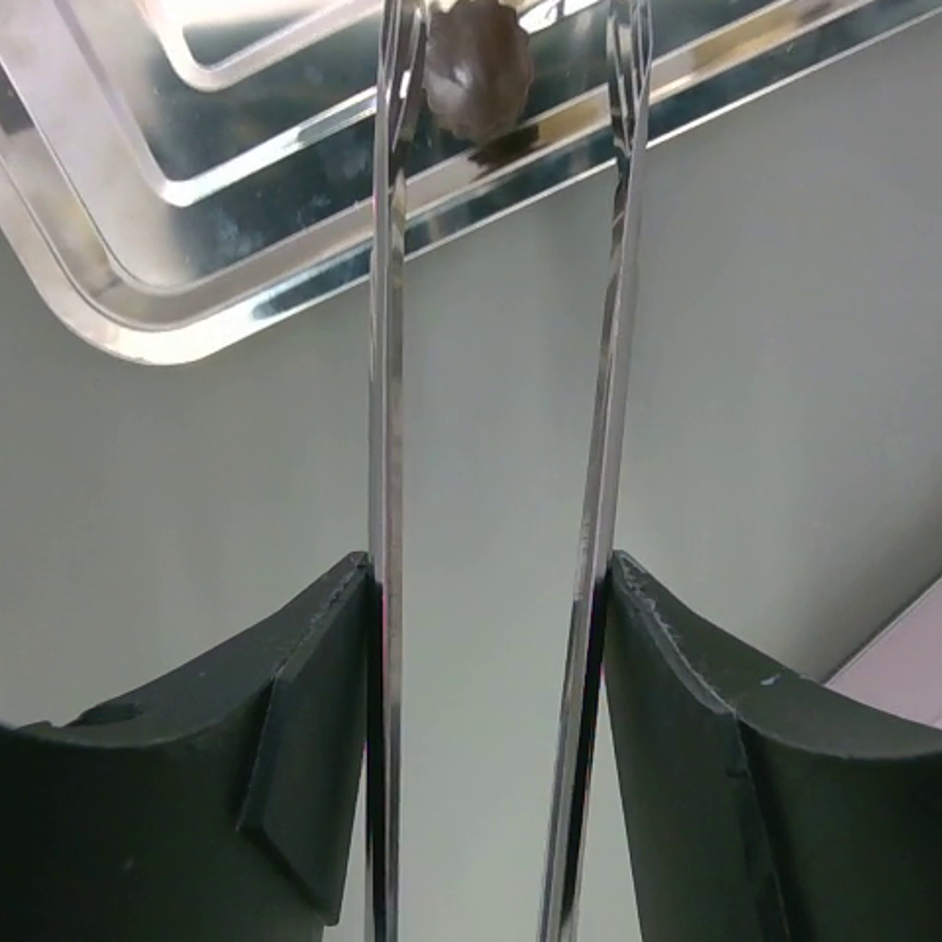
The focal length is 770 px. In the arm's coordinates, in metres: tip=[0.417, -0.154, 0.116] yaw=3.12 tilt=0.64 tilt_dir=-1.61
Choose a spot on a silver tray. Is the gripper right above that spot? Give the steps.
Silver tray: pixel (165, 152)
Where the gripper would land: (486, 466)
Gap right in the picture ≈ -0.090 m
Gap up in the picture ≈ 0.093 m
Picture right, in the arm's axes = (cos(yaw), sin(yaw)) = (cos(3.12), sin(3.12)) = (-1.000, 0.022)
Picture up, in the arm's axes = (-sin(yaw), cos(yaw)) = (-0.022, -1.000)
Move = gap right * picture right + gap up * picture up = -0.090 * (-1.000, 0.022) + 0.093 * (-0.022, -1.000) = (0.088, -0.095) m
New position = tip + move = (0.417, -0.154) + (0.088, -0.095) = (0.505, -0.249) m
Distance to move = sqrt(0.088^2 + (-0.095)^2) = 0.129 m
Lined up (within 0.02 m)? 0.129 >= 0.02, so no
